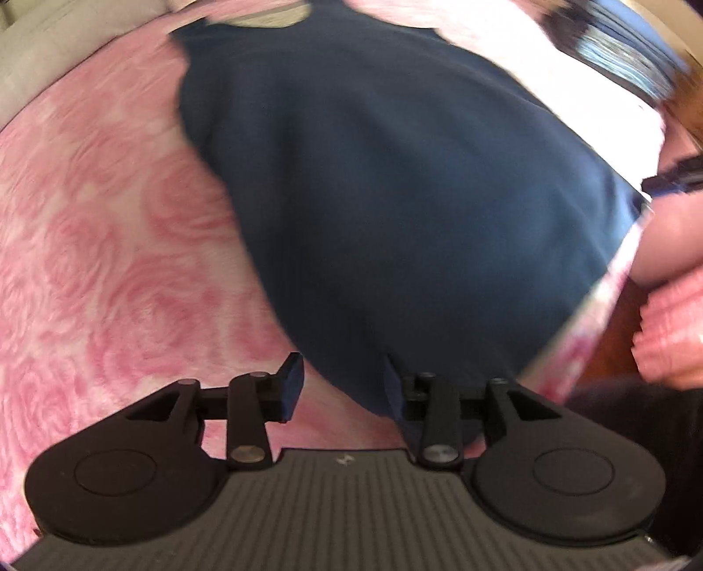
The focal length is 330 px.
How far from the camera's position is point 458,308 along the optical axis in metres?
0.22

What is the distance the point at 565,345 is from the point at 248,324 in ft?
0.80

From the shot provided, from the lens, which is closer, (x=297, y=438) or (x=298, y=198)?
(x=297, y=438)

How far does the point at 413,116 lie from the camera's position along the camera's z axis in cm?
28.6

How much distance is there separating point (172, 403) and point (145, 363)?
0.14 metres

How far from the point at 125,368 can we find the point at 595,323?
0.38m

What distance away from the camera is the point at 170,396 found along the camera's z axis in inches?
3.30

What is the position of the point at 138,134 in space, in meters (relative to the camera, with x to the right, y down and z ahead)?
(-0.230, -0.170, 0.276)

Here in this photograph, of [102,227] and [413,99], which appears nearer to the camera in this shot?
[102,227]

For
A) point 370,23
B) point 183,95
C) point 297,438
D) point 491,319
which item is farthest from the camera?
point 370,23

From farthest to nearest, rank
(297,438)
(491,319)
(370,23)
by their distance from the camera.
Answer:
1. (370,23)
2. (491,319)
3. (297,438)

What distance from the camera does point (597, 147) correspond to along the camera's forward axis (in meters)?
0.33

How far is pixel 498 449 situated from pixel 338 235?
7.40 inches

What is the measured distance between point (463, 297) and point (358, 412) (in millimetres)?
108

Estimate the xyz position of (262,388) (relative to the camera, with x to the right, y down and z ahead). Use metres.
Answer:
(-0.027, 0.030, 0.096)

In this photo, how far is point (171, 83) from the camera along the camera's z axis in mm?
310

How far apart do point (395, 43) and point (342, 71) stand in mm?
123

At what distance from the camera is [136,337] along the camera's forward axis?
0.634 feet

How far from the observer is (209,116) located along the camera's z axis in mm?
274

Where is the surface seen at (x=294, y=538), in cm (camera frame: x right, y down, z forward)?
(-0.8, 3.8, 4.0)

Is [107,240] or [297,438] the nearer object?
[297,438]

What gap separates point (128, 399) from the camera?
0.578 ft

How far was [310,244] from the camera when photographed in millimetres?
226
